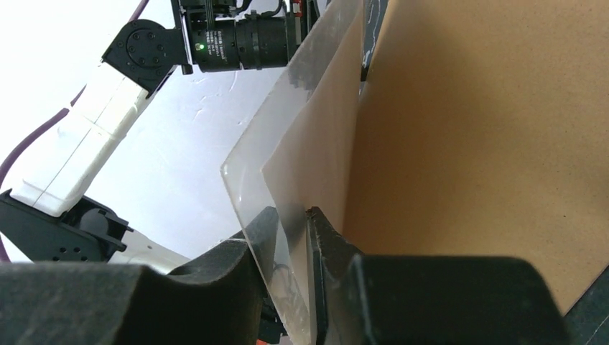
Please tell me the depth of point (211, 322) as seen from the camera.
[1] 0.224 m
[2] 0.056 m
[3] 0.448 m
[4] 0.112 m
[2]
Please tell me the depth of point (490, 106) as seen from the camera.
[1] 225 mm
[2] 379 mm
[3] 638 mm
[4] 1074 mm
[1]
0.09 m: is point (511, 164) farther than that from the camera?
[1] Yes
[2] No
[1]
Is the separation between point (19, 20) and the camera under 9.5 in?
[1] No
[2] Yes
[1]
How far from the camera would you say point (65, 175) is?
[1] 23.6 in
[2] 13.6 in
[2]
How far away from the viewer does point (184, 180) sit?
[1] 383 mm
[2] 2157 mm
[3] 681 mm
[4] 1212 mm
[3]
